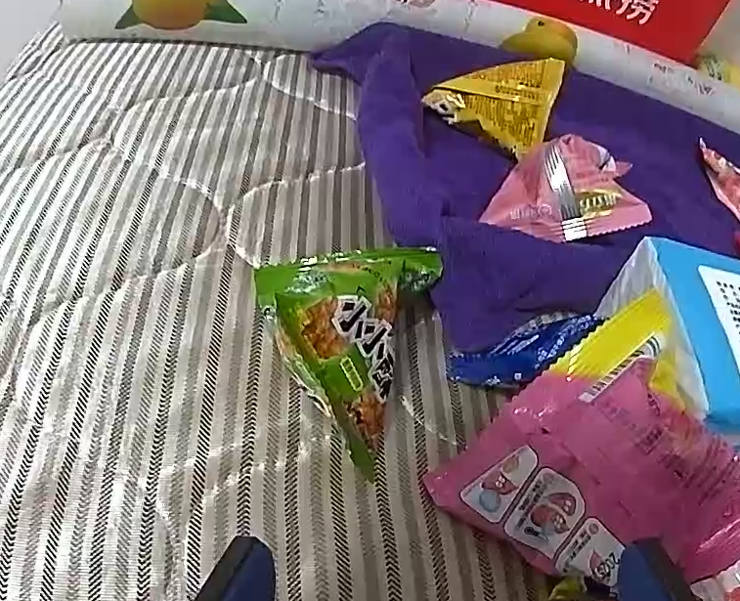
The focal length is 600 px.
1. Which has more distance from the camera: the spot at x=441, y=443 or the spot at x=562, y=549?
A: the spot at x=562, y=549
B: the spot at x=441, y=443
B
2. What's the spatial distance between the spot at x=441, y=443 and the spot at x=631, y=1?
A: 0.636m
B: 0.239m
C: 0.390m
C
3. please estimate depth for the spot at x=41, y=105
A: 0.307m
B: 0.062m
C: 0.106m
D: 0.181m
A
4. What distance separates the spot at x=695, y=224 from the spot at x=562, y=549?
A: 0.149m
B: 0.545m
C: 0.285m
D: 0.078m
C
5. how far the spot at x=41, y=105 from the spot at x=106, y=96
A: 0.026m
B: 0.041m
B
6. In terms of distance from the camera, does the spot at x=631, y=1 exceed the spot at x=106, y=96?
A: Yes
B: No
A
7. What is the distance between the camera and the spot at x=625, y=69?
A: 0.597m
B: 0.394m
B
8. I'd like the distance from the camera to the spot at x=695, y=224.
A: 0.670m
B: 0.363m
B
